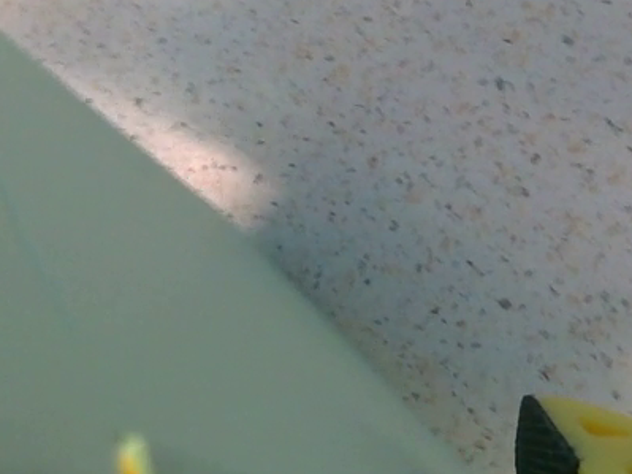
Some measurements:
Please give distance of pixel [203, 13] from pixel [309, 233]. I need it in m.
0.112 m.
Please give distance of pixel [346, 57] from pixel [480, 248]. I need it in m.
0.090 m.
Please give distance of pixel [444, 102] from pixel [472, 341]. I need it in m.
0.083 m.
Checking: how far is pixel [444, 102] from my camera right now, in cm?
21.3 cm.
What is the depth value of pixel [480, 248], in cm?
20.0 cm.
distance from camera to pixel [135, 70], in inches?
10.9 in.
